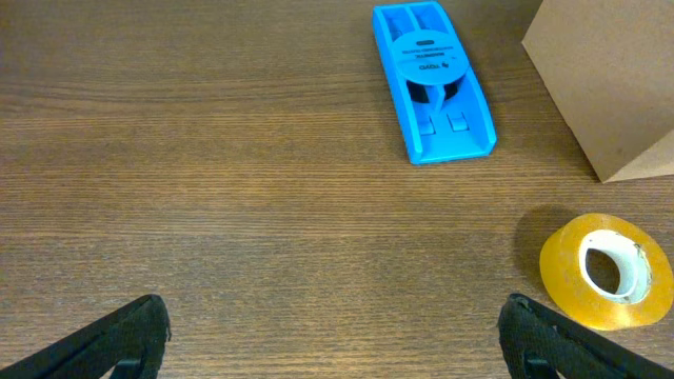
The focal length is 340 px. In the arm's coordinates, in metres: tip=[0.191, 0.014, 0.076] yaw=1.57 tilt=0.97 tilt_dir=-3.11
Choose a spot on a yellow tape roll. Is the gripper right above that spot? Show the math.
Yellow tape roll: pixel (635, 306)
Where the gripper would land: (342, 343)
Offset right in the image ≈ 0.138 m
Offset up in the image ≈ 0.014 m
Image right, in the arm's axes = (cos(yaw), sin(yaw)) = (cos(1.57), sin(1.57)) = (0.001, 1.000)
Image up, in the arm's axes = (-sin(yaw), cos(yaw)) = (-1.000, 0.001)
Move = offset right * image right + offset up * image up = 0.138 * (0.001, 1.000) + 0.014 * (-1.000, 0.001) = (-0.014, 0.138) m
New position = tip + move = (0.191, 0.014) + (-0.014, 0.138) = (0.177, 0.152) m
Length of the move = sqrt((-0.014)^2 + 0.138^2) = 0.139 m
Lined up (within 0.02 m)? 0.139 >= 0.02, so no
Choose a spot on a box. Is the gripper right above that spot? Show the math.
Box: pixel (597, 42)
Where the gripper would land: (342, 343)
Offset right in the image ≈ 0.149 m
Offset up in the image ≈ 0.155 m
Image right, in the arm's axes = (cos(yaw), sin(yaw)) = (cos(1.57), sin(1.57)) = (0.001, 1.000)
Image up, in the arm's axes = (-sin(yaw), cos(yaw)) = (-1.000, 0.001)
Move = offset right * image right + offset up * image up = 0.149 * (0.001, 1.000) + 0.155 * (-1.000, 0.001) = (-0.155, 0.149) m
New position = tip + move = (0.191, 0.014) + (-0.155, 0.149) = (0.036, 0.163) m
Length of the move = sqrt((-0.155)^2 + 0.149^2) = 0.215 m
Lined up (within 0.02 m)? 0.215 >= 0.02, so no
